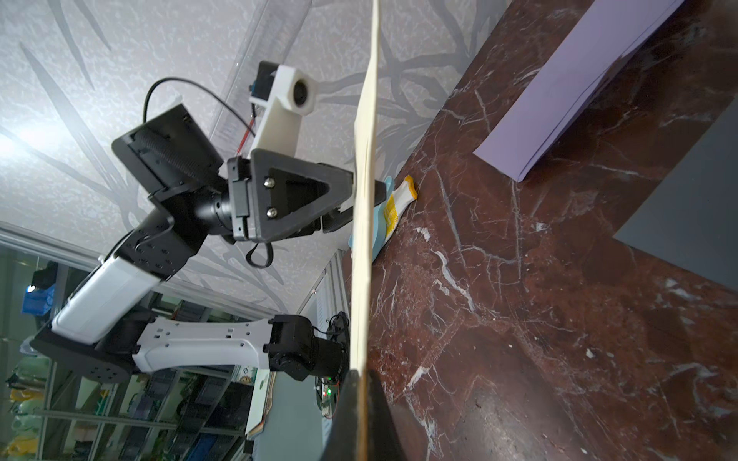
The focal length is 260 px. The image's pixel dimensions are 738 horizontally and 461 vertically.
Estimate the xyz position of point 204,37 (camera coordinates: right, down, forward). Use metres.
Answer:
(-0.297, -0.347, 0.493)

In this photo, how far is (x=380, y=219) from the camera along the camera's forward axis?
0.549 meters

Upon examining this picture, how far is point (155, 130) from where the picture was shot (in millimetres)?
219

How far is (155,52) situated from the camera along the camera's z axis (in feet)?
1.610

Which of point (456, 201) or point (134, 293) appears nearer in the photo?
point (134, 293)

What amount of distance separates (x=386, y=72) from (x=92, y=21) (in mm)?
543

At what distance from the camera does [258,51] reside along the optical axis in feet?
1.690

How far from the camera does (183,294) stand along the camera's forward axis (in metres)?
0.739

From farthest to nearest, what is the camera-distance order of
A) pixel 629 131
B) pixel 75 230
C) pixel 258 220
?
pixel 75 230 > pixel 629 131 > pixel 258 220

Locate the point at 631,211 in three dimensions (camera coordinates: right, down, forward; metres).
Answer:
(0.235, -0.017, 0.224)

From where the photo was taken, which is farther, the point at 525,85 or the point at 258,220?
the point at 525,85

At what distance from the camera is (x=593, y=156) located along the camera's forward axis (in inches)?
10.52

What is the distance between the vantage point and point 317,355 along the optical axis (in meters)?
0.473

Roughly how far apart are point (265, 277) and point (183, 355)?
1.263ft

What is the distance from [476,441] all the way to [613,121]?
332 millimetres

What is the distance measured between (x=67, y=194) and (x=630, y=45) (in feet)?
3.302

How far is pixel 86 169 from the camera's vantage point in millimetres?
566
